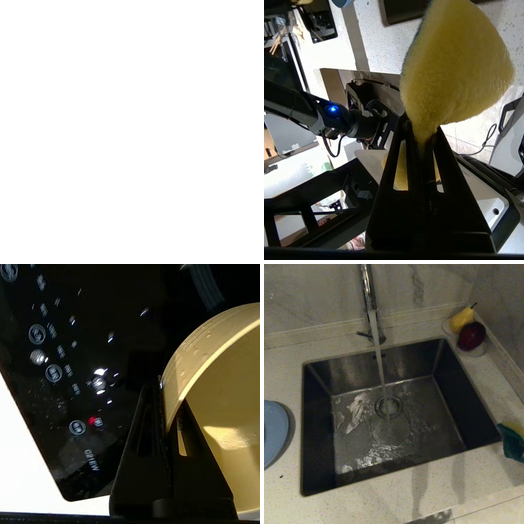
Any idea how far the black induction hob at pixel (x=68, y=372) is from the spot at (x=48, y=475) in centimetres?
Straight line: 10.2 cm.
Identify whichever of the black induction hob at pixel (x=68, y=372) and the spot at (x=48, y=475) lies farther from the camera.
That's the spot at (x=48, y=475).
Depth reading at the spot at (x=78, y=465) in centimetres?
Roughly 20.8 cm.
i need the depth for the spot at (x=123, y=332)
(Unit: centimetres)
It's roughly 16.2 cm from the lens.
